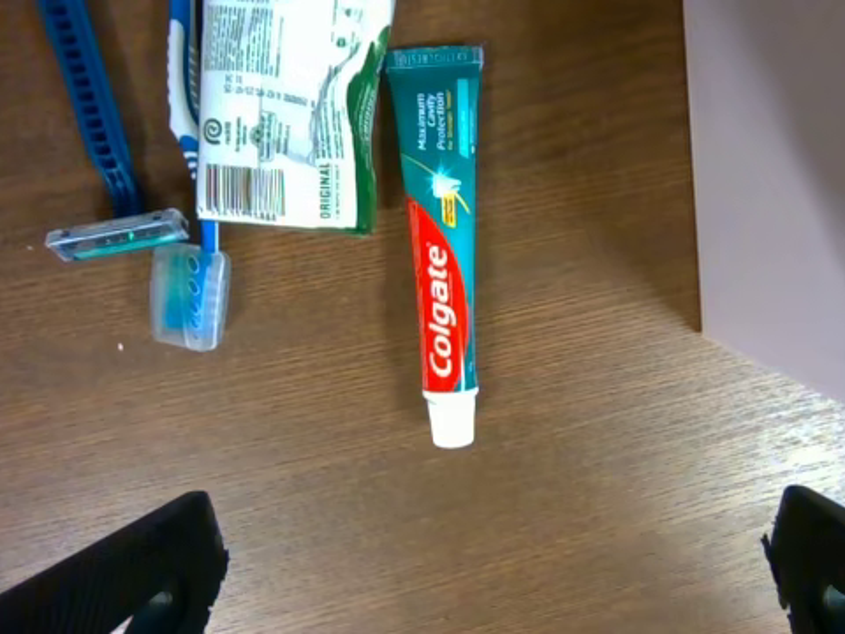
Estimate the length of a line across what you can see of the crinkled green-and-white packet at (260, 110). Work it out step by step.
True size ≈ 5.3 cm
Edges: (200, 108), (372, 116)
Size in pixels = √((372 − 200)² + (116 − 108)²) = 172 px
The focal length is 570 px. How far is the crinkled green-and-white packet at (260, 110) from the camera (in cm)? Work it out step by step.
Distance from the camera = focal length × true size / size in pixels = 570 × 5.3 / 172 = 17.6 cm
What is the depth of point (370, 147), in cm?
19.8
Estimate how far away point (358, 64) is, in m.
0.18
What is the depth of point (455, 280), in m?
0.20
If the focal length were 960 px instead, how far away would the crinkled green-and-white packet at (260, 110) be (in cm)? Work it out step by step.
Distance from the camera = focal length × true size / size in pixels = 960 × 5.3 / 172 = 29.6 cm
